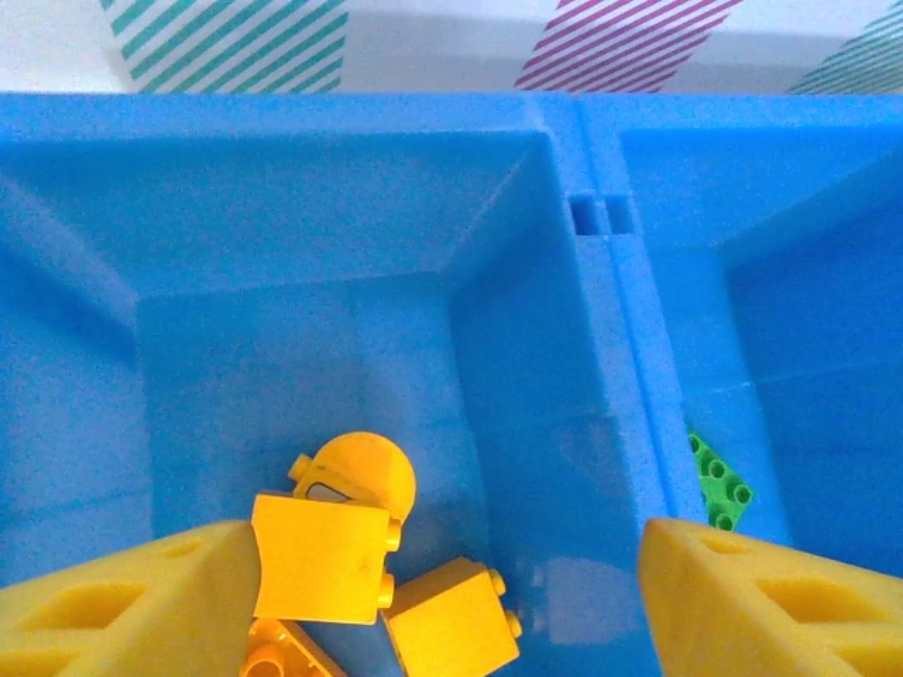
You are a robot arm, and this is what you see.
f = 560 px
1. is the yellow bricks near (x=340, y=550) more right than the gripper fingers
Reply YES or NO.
NO
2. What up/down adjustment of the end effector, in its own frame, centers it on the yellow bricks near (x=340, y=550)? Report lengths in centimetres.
Down by 5.0 cm
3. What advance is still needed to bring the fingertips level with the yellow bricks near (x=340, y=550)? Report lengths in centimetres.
Around 4.7 cm
